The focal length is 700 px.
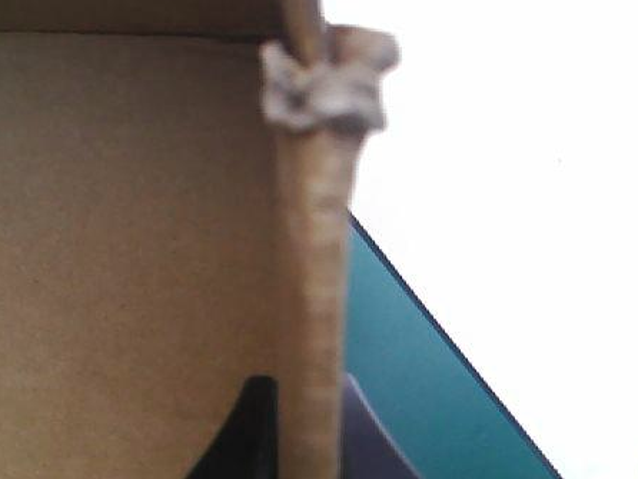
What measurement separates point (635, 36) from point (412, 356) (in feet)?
0.523

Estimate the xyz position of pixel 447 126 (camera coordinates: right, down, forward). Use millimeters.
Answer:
(51, -45, 286)

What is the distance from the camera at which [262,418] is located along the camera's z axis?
10.0 centimetres

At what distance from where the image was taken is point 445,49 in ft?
0.937

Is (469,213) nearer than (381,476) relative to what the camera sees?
No

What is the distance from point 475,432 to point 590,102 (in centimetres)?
14.0

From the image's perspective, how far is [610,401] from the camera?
301mm

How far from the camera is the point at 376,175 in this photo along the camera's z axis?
0.930ft

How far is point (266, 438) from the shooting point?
0.312ft

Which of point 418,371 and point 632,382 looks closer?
point 418,371

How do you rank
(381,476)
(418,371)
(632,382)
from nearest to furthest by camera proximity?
(381,476) → (418,371) → (632,382)

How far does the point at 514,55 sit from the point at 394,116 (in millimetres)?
55

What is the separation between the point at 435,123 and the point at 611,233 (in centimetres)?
8.6

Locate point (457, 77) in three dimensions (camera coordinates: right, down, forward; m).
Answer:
(0.055, -0.065, 0.286)

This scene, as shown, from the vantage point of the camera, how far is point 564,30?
291 millimetres

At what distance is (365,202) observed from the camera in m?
0.283

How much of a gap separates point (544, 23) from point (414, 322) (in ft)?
0.433

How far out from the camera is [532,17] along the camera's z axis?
290 millimetres

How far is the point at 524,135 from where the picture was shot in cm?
29.0

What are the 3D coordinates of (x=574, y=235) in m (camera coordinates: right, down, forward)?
(0.104, -0.002, 0.294)

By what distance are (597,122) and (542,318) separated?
8.3cm

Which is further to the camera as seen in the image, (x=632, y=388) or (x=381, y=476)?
(x=632, y=388)

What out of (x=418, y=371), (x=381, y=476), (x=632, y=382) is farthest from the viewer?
(x=632, y=382)
